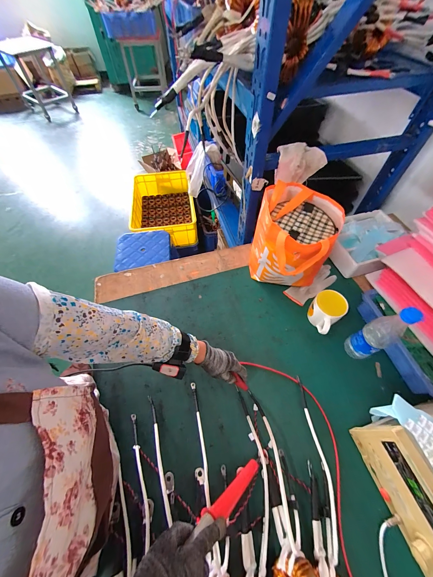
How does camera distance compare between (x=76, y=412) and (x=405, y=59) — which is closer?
(x=76, y=412)

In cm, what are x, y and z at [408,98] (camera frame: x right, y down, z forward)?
(85.3, -84.6, 98.7)

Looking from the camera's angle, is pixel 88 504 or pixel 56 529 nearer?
pixel 56 529

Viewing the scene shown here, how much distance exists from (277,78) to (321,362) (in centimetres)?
74.3

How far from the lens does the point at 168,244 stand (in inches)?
47.32

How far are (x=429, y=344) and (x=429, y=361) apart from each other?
5.3 cm

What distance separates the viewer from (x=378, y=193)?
3.172ft

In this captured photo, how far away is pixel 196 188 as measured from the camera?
1385 mm

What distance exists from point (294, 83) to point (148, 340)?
0.71 meters

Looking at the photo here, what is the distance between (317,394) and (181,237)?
1188 millimetres

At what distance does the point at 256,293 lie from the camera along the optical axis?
735mm

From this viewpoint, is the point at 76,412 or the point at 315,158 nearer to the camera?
the point at 76,412

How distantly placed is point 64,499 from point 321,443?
512mm

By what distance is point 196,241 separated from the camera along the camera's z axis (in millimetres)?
1530

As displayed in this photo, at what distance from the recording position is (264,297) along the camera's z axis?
2.392 feet

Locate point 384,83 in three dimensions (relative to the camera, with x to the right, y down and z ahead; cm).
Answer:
(48.6, -59.3, 64.3)

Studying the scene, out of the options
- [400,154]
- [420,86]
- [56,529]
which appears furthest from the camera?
[400,154]

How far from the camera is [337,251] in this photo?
0.74 meters

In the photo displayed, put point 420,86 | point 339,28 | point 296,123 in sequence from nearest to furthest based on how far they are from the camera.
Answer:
point 339,28
point 420,86
point 296,123

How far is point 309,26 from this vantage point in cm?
51.2

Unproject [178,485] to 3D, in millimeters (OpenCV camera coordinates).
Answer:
(-79, 416, 470)

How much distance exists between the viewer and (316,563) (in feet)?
1.31

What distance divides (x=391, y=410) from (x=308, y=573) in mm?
302
